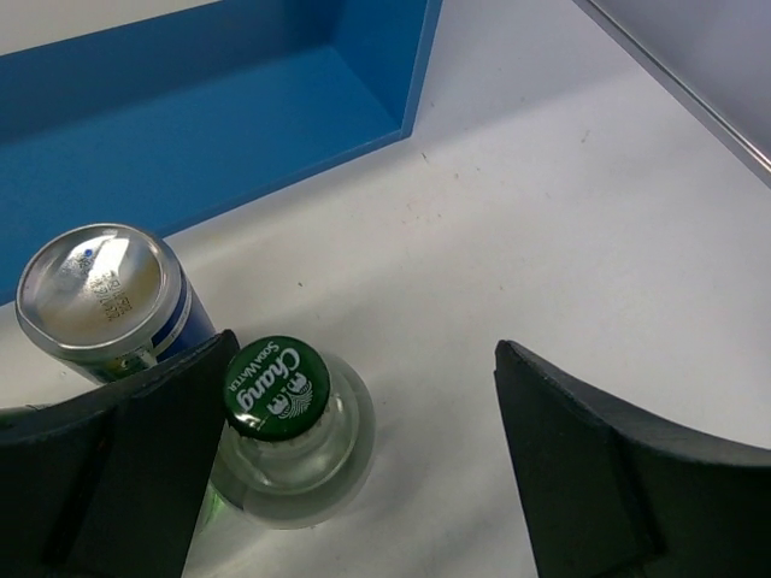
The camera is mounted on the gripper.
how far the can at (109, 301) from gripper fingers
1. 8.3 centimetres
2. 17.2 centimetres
1.
